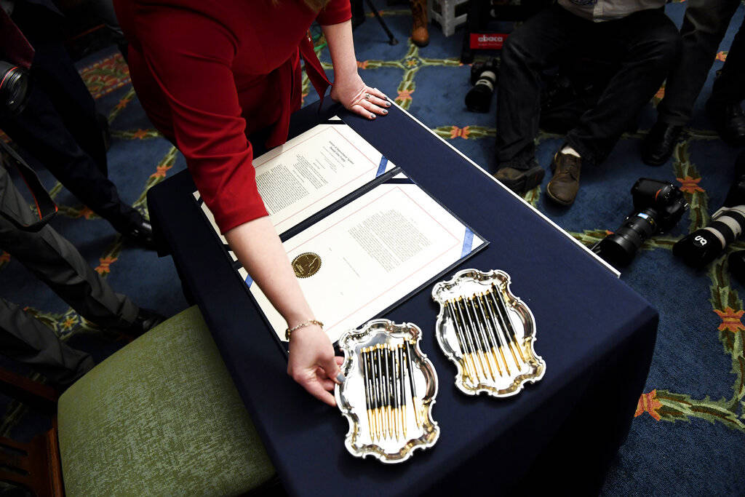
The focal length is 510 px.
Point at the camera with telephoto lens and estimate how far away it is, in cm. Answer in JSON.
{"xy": [643, 220], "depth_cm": 140.9}
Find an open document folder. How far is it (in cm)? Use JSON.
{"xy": [353, 228], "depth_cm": 92.8}
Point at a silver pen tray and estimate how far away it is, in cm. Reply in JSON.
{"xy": [387, 392], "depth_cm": 76.2}
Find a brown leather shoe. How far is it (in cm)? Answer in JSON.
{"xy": [564, 179], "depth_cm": 162.0}
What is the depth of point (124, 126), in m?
2.320
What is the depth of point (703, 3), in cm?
150.5
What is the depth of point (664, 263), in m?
1.450
